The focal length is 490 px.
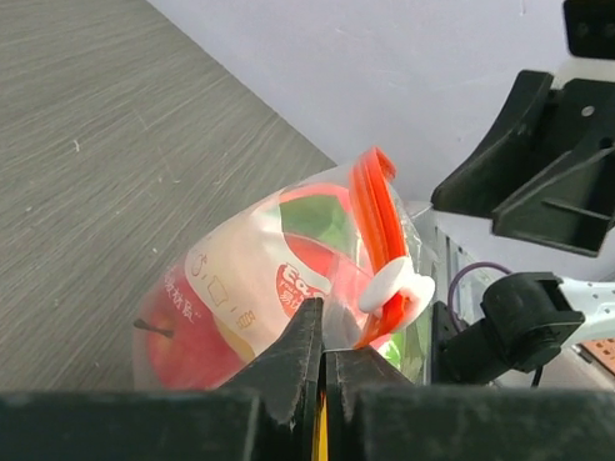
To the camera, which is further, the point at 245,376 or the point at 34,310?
the point at 34,310

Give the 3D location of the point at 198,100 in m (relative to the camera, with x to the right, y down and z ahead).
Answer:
(-0.129, -0.153, 0.593)

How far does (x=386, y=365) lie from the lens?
0.093 meters

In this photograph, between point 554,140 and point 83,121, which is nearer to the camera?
point 554,140

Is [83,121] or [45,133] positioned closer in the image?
[45,133]

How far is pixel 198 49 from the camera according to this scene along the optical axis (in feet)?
2.249

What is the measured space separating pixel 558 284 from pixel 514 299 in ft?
0.171

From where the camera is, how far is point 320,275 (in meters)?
0.153

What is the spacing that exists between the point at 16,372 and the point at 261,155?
0.388 metres

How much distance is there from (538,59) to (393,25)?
204mm

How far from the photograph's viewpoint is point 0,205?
0.335m

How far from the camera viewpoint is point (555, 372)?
73.2 cm

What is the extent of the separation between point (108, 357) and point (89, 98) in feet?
0.882

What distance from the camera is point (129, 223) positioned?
1.300 ft

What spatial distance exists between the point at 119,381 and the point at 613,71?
35.8cm

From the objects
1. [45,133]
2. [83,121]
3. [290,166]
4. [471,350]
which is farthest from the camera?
[290,166]

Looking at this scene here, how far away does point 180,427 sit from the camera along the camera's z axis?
33 mm

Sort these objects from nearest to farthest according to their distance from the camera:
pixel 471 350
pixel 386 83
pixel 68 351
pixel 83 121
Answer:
1. pixel 68 351
2. pixel 83 121
3. pixel 471 350
4. pixel 386 83

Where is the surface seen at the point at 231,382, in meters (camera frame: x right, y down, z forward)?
(-0.013, 0.027, 0.086)

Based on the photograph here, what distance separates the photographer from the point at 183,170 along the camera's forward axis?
1.598 feet

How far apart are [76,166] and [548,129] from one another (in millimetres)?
351

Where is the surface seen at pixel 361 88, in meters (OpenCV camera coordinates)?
(0.081, -0.210, 0.731)

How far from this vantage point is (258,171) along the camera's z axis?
0.575 m
